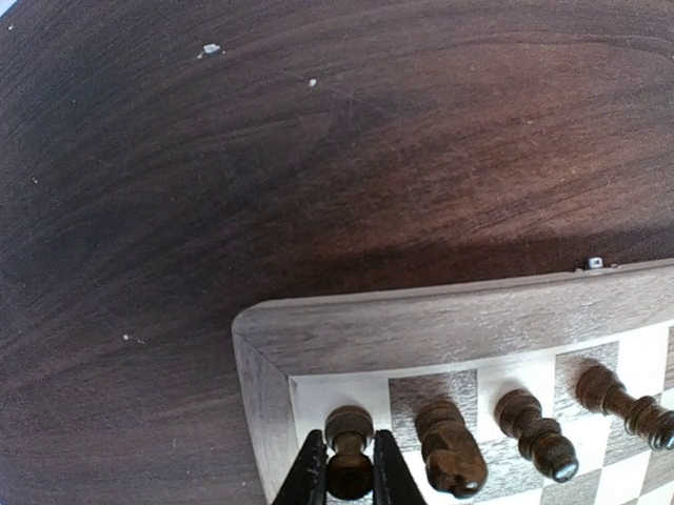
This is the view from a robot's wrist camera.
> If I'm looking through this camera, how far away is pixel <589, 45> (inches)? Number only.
4.9
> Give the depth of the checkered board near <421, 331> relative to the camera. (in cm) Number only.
11.2
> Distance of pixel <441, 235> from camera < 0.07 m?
no
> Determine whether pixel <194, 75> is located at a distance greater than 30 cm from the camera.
no
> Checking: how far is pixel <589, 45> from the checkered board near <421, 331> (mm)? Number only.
163
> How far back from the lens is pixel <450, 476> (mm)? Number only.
77
